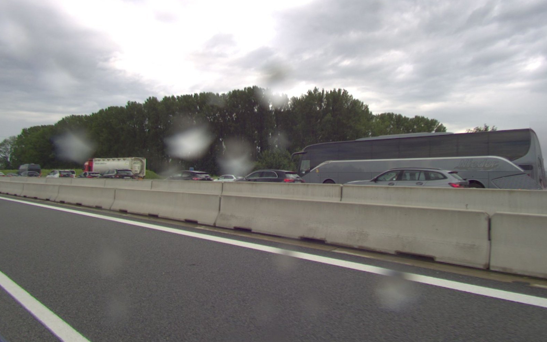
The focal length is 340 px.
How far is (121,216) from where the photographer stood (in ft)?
37.4

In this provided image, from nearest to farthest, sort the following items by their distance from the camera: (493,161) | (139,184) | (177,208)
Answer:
(177,208)
(493,161)
(139,184)

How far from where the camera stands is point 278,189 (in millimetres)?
13399

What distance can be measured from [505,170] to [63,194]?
21229 mm

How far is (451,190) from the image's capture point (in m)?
9.55

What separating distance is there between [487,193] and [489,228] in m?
4.51

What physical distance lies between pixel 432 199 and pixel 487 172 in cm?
953

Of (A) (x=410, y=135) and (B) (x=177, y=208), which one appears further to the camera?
(A) (x=410, y=135)

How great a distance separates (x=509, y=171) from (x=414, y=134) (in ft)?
15.8

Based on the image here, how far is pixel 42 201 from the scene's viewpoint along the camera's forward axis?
17836 mm

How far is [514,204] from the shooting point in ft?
28.4

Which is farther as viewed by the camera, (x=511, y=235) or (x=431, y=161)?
(x=431, y=161)

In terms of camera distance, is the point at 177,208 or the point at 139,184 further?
the point at 139,184

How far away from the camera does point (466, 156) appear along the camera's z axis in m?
17.7

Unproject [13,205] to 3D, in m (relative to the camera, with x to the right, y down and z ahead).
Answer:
(-12.04, 1.53, 15.50)

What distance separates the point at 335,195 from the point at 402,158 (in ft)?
31.8

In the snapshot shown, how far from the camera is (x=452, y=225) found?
5495 mm

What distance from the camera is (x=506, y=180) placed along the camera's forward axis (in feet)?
54.8

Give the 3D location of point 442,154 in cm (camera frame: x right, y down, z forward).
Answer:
(888, -85, 1840)

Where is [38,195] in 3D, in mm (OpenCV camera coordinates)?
(-12859, 1307, 18333)

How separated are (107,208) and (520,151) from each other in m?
18.4

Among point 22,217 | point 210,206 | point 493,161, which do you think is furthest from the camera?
point 493,161

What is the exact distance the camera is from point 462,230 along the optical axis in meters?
5.41
